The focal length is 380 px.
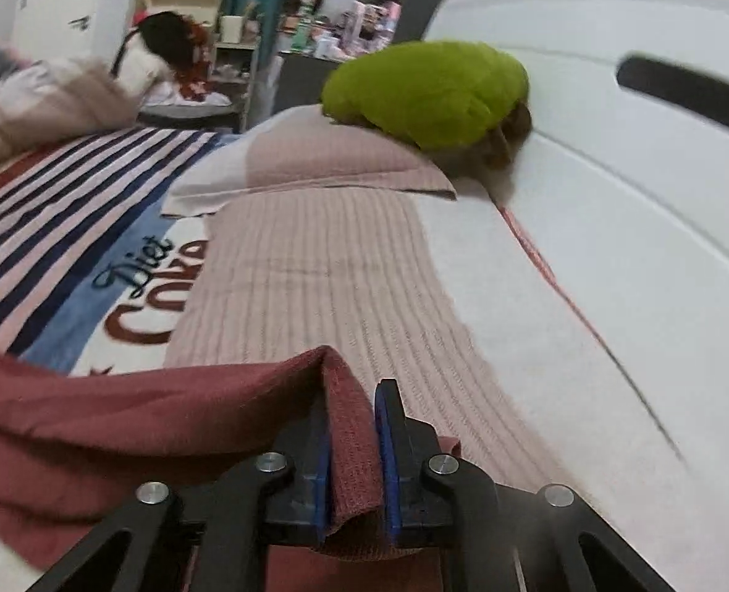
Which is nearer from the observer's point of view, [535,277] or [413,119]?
[535,277]

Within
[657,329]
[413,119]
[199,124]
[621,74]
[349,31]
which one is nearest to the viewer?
[657,329]

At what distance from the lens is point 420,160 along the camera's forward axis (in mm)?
518

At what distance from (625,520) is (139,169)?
0.930 m

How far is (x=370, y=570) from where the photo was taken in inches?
5.37

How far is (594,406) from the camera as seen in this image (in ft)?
0.816

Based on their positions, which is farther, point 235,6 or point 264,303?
point 235,6

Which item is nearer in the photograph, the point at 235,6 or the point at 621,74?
the point at 621,74

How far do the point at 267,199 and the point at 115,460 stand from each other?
0.380 m

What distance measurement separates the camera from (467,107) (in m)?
0.457

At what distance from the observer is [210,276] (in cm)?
35.4

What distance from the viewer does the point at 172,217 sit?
54.6cm

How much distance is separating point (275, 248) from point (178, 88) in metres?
1.675

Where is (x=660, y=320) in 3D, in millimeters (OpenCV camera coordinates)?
(283, 24, 281)

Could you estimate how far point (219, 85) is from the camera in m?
2.054

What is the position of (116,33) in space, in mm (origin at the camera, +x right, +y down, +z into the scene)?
(-1823, -1960, 1864)

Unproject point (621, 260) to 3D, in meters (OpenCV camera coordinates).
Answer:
(0.276, -0.037, 0.340)

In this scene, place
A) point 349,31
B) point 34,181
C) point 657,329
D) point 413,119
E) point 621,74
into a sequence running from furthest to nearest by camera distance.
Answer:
point 349,31
point 34,181
point 413,119
point 621,74
point 657,329

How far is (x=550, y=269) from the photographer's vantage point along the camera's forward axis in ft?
1.442

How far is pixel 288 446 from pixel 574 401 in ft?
0.827

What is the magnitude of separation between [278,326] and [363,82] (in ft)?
1.432

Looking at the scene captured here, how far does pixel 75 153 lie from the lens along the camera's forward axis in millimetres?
692

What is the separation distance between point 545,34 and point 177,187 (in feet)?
2.234
